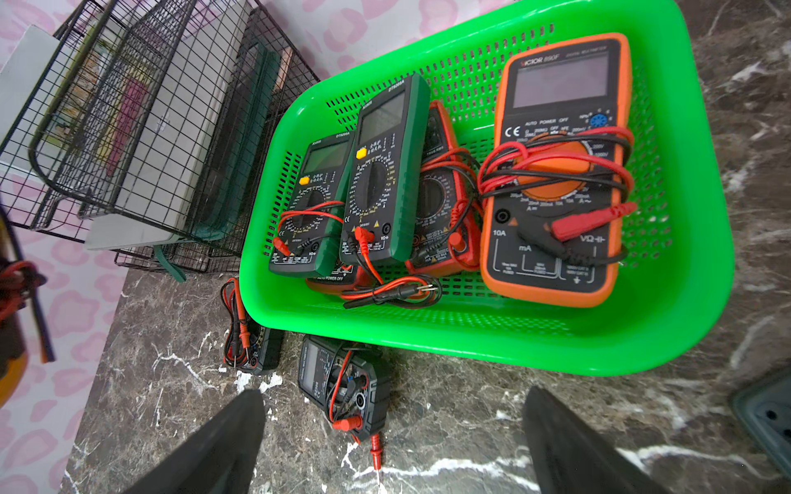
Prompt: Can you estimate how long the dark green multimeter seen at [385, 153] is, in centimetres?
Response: roughly 16.5 cm

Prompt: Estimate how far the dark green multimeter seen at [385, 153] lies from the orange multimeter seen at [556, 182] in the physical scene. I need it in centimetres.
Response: roughly 14.3 cm

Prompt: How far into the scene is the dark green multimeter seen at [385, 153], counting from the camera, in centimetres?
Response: roughly 25.6 cm

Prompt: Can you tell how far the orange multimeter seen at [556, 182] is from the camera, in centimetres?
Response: roughly 17.3 cm

